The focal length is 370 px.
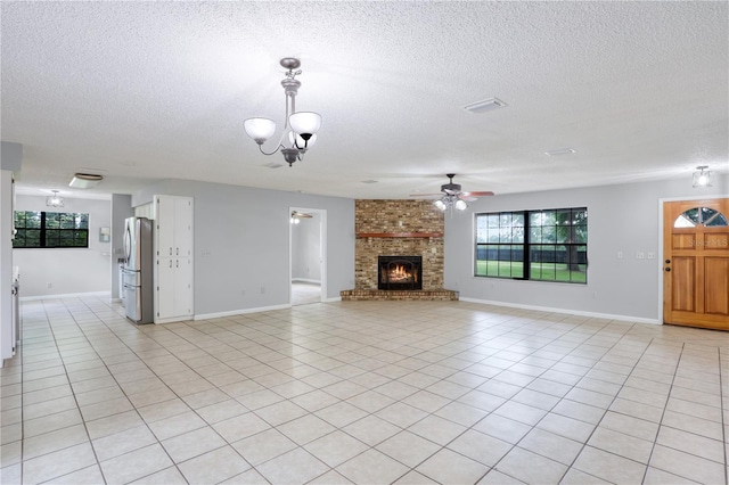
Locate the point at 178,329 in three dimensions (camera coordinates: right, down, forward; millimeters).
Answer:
(-2948, 1379, 5852)

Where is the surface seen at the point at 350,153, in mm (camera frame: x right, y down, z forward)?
(-170, -1069, 4418)

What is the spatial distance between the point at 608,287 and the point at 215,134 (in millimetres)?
6929

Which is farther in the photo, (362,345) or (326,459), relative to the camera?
(362,345)

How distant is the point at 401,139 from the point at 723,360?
15.1 feet

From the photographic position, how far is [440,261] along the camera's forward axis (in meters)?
9.09

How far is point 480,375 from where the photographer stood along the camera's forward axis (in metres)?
3.85

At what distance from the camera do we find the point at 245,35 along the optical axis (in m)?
1.94

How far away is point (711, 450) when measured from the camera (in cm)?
248

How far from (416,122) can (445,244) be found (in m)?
6.05

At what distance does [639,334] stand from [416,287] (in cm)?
460

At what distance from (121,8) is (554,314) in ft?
24.9

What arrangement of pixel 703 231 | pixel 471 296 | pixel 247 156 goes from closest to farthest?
pixel 247 156 → pixel 703 231 → pixel 471 296

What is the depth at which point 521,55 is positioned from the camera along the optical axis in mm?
2143

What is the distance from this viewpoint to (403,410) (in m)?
3.04

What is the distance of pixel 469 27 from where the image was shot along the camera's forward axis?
6.16 ft

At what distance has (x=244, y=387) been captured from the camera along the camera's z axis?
352 cm

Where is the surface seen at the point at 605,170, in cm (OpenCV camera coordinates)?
(349, -105, 535)

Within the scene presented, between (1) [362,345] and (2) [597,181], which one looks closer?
(1) [362,345]

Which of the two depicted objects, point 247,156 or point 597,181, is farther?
point 597,181

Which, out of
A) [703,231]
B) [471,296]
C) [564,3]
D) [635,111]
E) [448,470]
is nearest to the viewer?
[564,3]

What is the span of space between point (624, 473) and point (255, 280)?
251 inches

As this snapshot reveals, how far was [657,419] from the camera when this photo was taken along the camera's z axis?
9.48 feet
